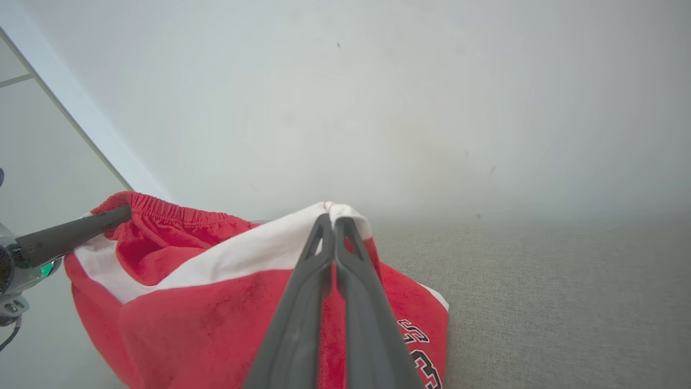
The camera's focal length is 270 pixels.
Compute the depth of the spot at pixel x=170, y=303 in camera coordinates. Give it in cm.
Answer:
16.1 cm.
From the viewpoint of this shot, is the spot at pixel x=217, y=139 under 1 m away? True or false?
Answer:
True.
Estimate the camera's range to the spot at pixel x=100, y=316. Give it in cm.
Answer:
18.5 cm.
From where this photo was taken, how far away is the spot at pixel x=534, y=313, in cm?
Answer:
20.6 cm.
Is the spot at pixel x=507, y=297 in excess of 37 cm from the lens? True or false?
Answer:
False.
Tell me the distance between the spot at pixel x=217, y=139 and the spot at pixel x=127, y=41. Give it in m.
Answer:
0.310 m.
